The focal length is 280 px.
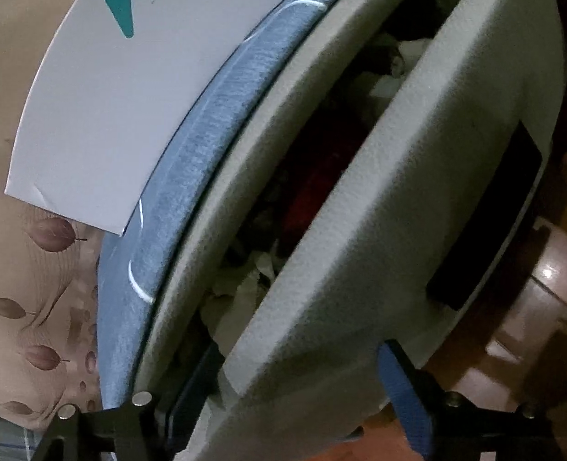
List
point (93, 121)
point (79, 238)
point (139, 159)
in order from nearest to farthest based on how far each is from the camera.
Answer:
point (93, 121) < point (139, 159) < point (79, 238)

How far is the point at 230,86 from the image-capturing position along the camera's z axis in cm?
10.5

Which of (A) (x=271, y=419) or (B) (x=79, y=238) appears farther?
(B) (x=79, y=238)

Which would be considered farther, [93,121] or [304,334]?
[93,121]

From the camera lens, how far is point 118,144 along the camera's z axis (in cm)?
16.4

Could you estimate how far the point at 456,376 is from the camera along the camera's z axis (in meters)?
0.34

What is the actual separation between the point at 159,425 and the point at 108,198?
17.6cm

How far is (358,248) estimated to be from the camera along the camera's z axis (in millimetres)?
77

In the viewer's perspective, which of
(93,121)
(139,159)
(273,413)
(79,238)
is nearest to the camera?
(273,413)

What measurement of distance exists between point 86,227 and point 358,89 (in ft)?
1.53

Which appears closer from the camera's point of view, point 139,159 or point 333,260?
point 333,260

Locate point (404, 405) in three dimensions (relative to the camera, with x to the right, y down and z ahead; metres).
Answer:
(0.039, 0.056, 0.072)

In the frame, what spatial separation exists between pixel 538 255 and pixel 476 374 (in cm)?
21.8

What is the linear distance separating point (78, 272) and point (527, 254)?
0.76 meters

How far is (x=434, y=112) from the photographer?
69 millimetres

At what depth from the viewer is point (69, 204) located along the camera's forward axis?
16.9cm

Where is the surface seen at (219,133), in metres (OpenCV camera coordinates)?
(-0.025, -0.037, 0.102)

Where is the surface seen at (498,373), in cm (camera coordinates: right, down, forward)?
(32.8, 20.7, 29.4)

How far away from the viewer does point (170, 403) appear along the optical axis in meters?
0.07

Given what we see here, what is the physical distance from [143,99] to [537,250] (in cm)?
53.1

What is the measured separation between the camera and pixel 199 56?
0.15 metres

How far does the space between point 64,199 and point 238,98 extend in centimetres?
16.3

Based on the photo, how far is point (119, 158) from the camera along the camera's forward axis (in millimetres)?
170
